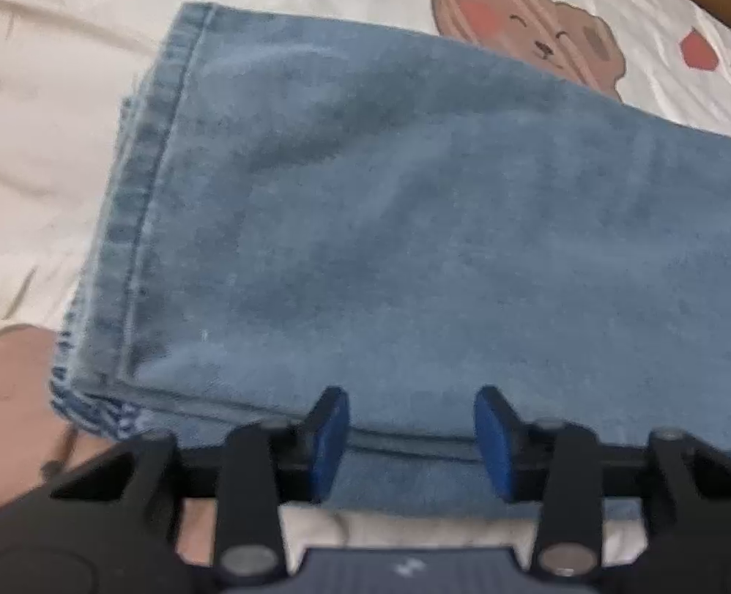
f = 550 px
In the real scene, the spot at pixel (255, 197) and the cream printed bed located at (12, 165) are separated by 13.5 cm, point to point.
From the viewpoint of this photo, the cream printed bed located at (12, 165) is 22.4 cm away.
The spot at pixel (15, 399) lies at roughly 20.2 cm from the camera.
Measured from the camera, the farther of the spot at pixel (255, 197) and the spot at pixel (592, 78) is the spot at pixel (592, 78).
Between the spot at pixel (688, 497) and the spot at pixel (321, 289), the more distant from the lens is the spot at pixel (321, 289).
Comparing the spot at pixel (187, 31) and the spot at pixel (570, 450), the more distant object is the spot at pixel (187, 31).
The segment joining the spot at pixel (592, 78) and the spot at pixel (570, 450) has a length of 35.0 cm.
